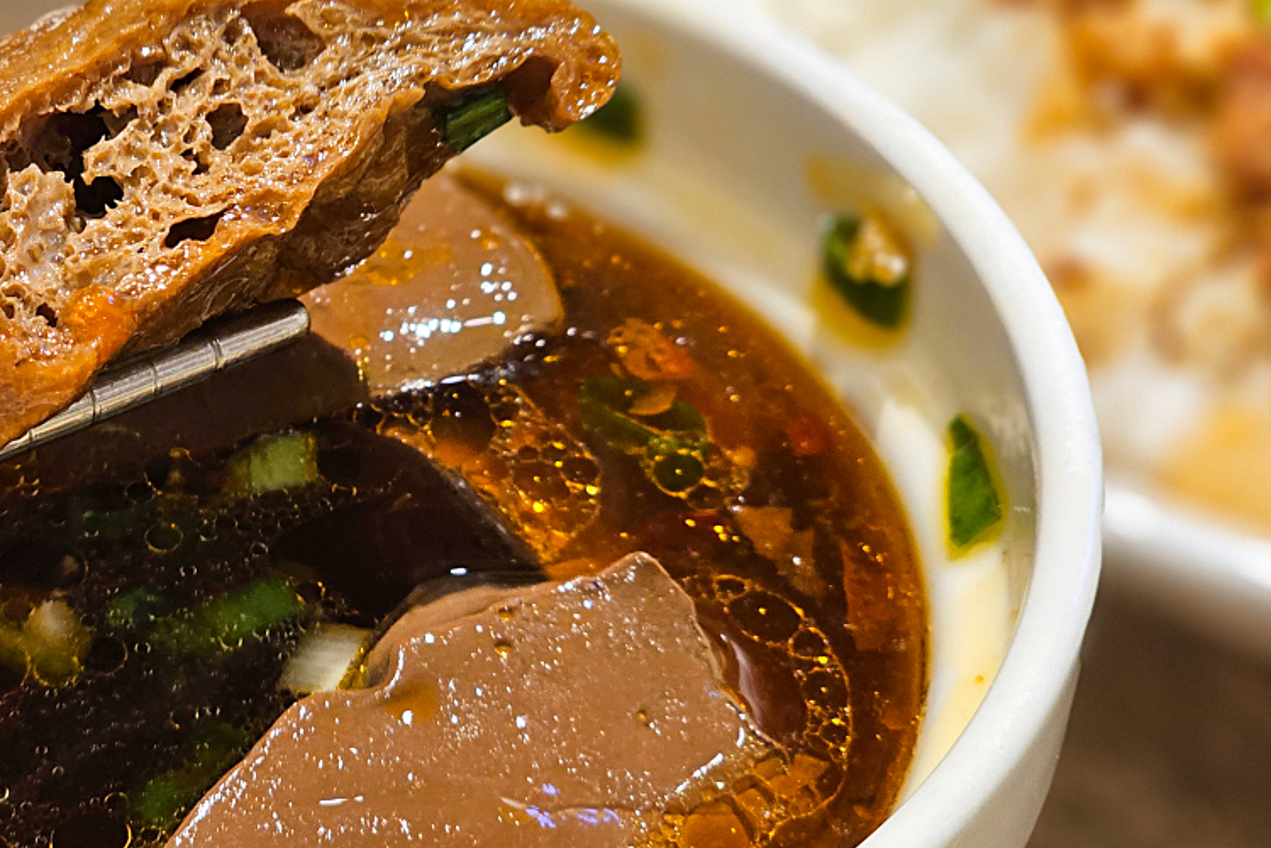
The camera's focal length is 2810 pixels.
Prompt: wondering how long the chopped green onion @ (233, 618) is
Give it in cm. A rough figure will do. Write numbers in words.
Response: one centimetre

Prompt: The chopped green onion @ (233, 618) — depth? Give it in cm. A rough figure will do. Write numbers in words.
Response: twenty-one centimetres

